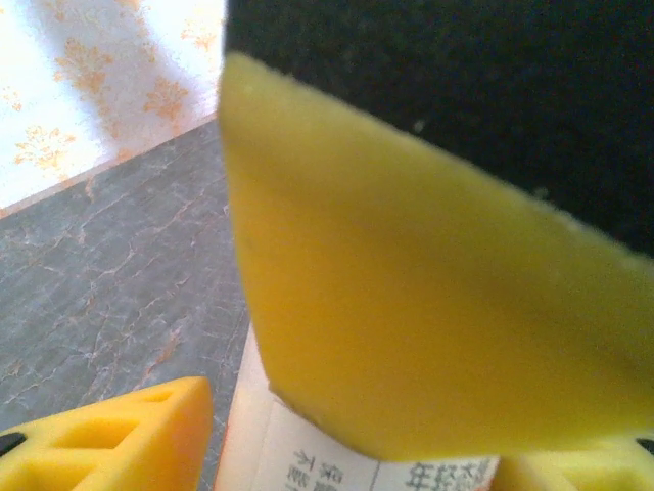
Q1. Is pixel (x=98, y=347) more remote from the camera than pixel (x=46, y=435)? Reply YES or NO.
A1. YES

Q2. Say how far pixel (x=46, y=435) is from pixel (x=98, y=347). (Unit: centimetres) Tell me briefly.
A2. About 27.1 centimetres, straight-line.

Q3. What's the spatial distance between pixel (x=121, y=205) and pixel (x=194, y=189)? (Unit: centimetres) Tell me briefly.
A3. Approximately 7.5 centimetres.

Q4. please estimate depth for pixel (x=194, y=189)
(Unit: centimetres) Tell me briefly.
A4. Close to 42.4 centimetres.

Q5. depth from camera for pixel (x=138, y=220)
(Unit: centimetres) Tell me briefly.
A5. About 39.3 centimetres.

